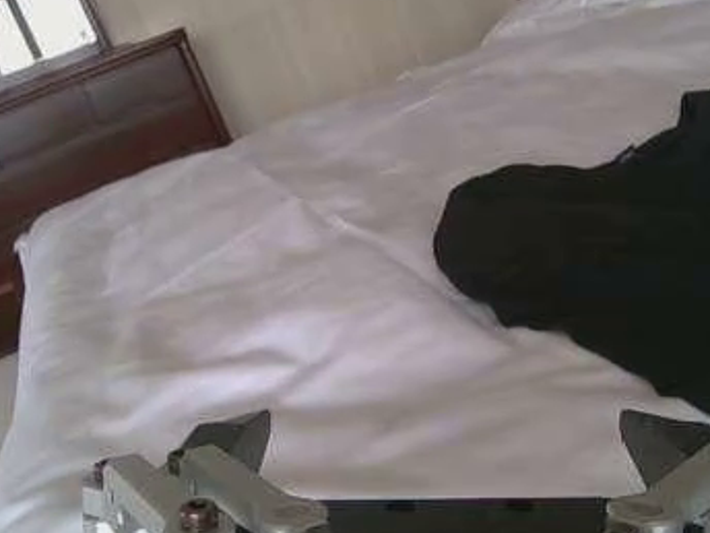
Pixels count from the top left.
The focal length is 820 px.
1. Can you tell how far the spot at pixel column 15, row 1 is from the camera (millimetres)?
The spot at pixel column 15, row 1 sits about 3095mm away.
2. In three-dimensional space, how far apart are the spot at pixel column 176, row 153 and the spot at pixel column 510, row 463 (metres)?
Around 2.810m, point to point.
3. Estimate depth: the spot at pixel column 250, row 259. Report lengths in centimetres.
That's 71.9cm.
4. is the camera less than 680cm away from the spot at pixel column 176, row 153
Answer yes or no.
yes
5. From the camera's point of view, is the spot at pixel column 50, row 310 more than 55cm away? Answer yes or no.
yes
